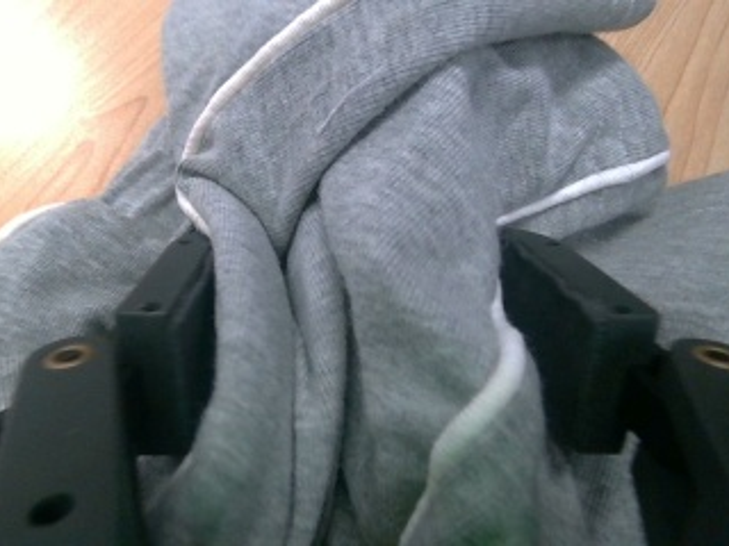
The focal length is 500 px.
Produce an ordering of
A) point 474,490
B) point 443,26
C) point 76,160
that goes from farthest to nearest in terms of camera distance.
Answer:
point 76,160 > point 443,26 > point 474,490

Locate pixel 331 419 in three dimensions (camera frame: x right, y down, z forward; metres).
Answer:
(-0.005, 0.023, 0.078)

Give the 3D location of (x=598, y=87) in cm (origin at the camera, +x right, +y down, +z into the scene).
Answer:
(4.6, -3.7, 10.2)

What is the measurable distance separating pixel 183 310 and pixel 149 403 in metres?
0.015

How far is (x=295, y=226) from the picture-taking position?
92mm

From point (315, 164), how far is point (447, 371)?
0.043m

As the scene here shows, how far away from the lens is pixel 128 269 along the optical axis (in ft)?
0.350

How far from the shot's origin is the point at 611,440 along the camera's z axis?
7.8 cm

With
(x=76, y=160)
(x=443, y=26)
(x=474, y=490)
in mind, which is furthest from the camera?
(x=76, y=160)

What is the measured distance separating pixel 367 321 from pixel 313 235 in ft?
0.068

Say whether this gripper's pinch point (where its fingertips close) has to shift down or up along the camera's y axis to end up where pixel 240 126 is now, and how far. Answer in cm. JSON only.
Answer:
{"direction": "up", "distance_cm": 2.4}

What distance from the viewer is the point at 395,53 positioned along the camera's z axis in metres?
0.087

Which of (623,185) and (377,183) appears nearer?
(377,183)

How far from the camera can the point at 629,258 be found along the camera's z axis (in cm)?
10.1

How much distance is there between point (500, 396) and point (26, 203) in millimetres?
169

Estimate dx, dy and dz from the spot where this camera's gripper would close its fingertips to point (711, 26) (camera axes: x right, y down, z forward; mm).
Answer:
(131, -88, 84)

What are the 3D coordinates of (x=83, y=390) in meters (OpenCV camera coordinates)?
(-0.036, 0.015, 0.061)

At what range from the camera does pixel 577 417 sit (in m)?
0.077

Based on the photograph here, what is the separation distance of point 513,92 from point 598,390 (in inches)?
2.22

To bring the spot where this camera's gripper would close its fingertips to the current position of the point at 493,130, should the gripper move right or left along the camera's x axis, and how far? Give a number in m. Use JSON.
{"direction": "right", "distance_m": 0.027}

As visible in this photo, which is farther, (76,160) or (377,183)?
(76,160)

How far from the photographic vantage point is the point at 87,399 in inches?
2.32

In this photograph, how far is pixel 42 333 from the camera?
0.093 metres

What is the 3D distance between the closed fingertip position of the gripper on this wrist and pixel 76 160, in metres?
0.122

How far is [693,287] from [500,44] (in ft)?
0.188

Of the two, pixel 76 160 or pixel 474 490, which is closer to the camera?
pixel 474 490

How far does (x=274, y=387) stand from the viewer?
0.076 meters
